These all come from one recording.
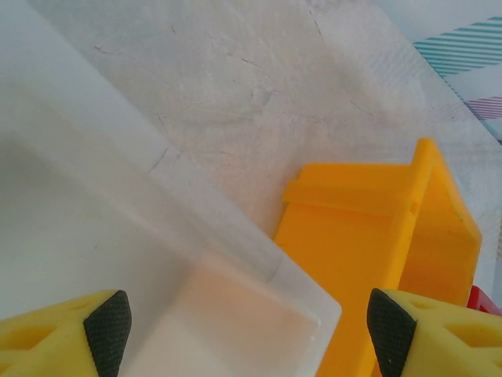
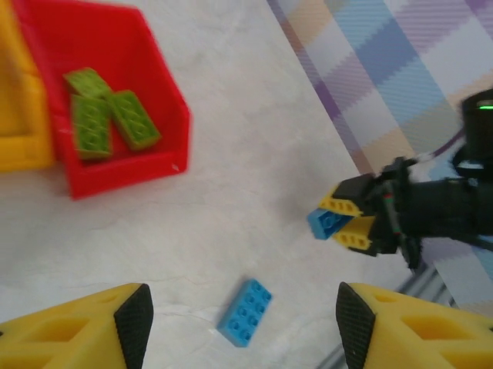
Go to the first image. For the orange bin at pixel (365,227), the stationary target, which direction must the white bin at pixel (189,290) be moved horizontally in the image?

right

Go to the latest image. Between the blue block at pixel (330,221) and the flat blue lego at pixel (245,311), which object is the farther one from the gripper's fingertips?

blue block

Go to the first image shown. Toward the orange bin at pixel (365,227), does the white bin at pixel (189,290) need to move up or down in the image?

up

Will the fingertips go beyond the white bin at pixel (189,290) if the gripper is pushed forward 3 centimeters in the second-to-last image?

No

